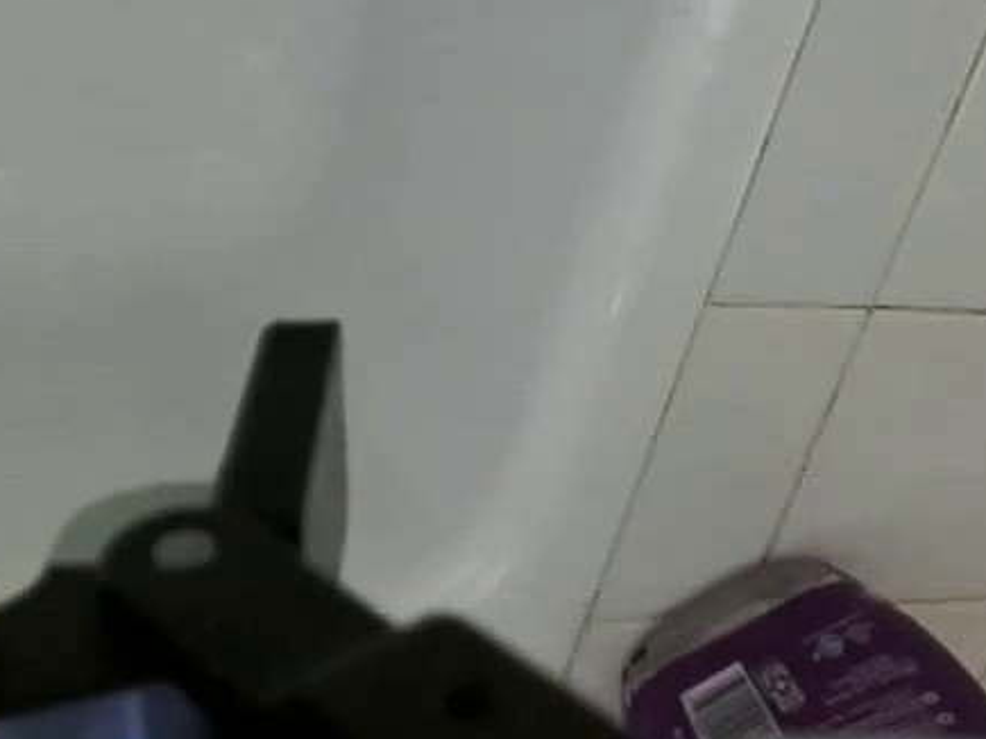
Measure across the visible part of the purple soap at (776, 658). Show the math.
Physical size ~ 9.0 cm
Edge pixels: (627, 672), (938, 645)
Size in pixels = sqrt((938 - 627)**2 + (672 - 645)**2) = 312 px
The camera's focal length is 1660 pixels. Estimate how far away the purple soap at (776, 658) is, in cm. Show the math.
Distance from the camera = focal length * physical size / size in pixels = 1660 * 9.0 / 312 = 47.9 cm
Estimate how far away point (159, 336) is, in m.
0.568
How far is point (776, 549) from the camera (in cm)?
50.4
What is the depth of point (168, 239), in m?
0.575
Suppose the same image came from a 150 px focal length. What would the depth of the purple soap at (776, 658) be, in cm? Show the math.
Distance from the camera = focal length * physical size / size in pixels = 150 * 9.0 / 312 = 4.3 cm
